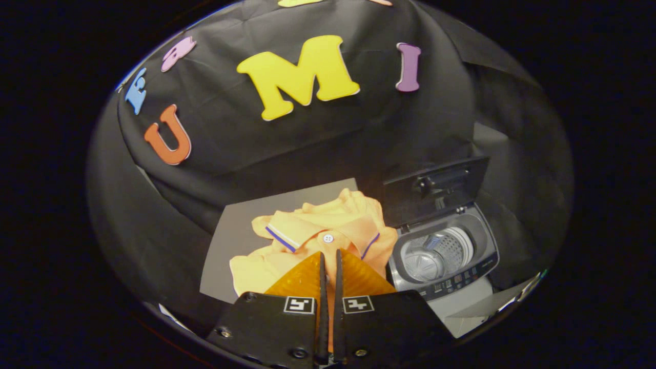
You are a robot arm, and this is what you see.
### Need depth of point (221, 145) from the camera. Measure in cm. No need to be exact. Say it as you would aloud.
Fifty centimetres.

